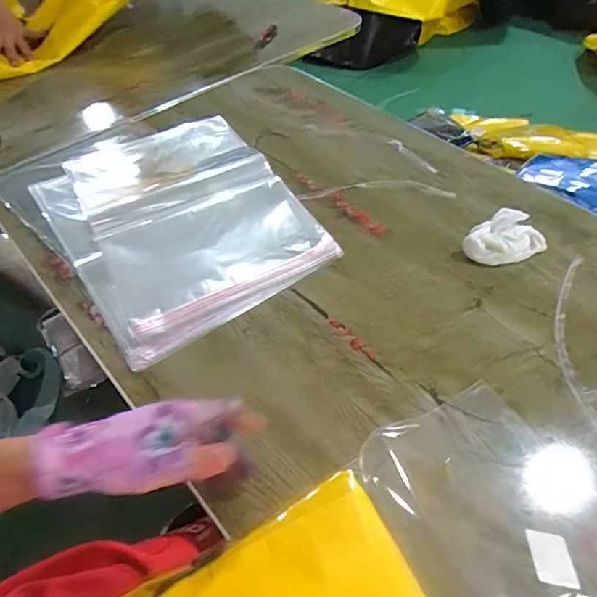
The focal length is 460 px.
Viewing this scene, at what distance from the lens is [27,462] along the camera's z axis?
30.2cm

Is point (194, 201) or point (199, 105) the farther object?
point (199, 105)

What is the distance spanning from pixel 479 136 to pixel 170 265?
4.071ft

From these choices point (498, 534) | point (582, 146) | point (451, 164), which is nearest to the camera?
point (498, 534)

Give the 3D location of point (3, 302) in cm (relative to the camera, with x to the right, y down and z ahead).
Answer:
(-75.5, 0.9, 118.3)

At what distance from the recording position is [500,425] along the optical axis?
17.25 inches

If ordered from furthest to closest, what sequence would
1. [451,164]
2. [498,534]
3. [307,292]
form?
[451,164], [307,292], [498,534]

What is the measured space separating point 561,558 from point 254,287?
387 millimetres

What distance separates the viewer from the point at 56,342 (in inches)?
40.98

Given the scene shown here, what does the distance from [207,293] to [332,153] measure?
333 millimetres

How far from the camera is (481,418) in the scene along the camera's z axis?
44.3cm

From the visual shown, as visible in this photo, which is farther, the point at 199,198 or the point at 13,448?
the point at 199,198

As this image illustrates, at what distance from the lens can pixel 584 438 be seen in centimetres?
42.9

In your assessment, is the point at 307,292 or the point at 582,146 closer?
the point at 307,292

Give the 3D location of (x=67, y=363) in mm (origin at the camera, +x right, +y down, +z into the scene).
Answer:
(-508, 144, 1015)

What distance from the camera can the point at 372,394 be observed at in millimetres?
466

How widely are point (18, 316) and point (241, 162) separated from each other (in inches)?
32.85

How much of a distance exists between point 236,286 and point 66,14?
0.85 m

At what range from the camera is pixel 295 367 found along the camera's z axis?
486 millimetres

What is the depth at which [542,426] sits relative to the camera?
0.44 m

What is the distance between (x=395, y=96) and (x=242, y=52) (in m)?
0.98

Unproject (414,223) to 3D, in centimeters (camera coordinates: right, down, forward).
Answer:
(15.8, -10.2, 62.9)

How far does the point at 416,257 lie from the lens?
589mm
